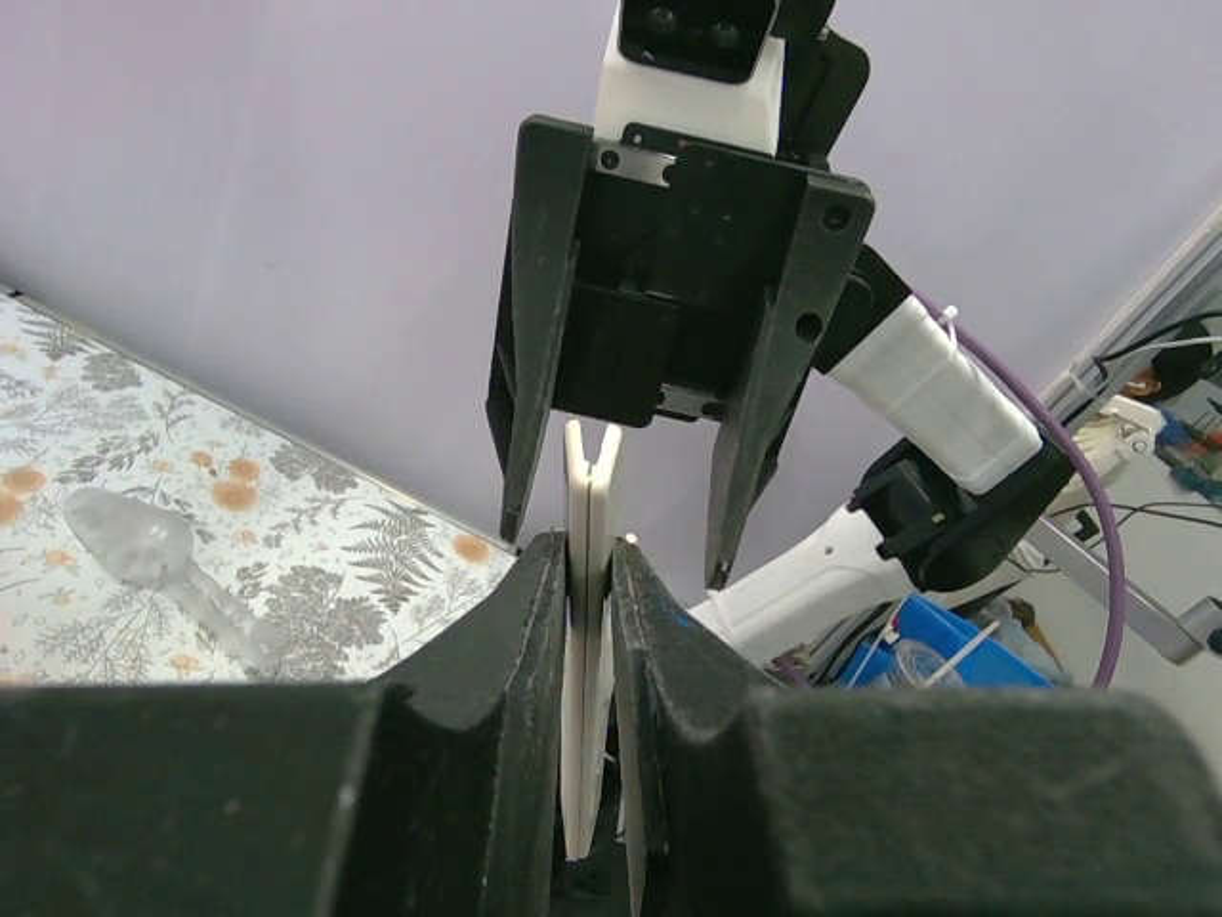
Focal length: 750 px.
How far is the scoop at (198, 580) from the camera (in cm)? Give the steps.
True size ≈ 21.1 cm
Edge pixels: (70, 495), (281, 635)
Size in the image = √((281 − 70)² + (635 − 495)²) = 253 px
Depth = focal length × true size ÷ size in the image = 750 × 21.1 ÷ 253 = 62.5 cm
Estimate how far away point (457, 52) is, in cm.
64.9
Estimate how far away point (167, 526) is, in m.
0.64
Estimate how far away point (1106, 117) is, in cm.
60.6
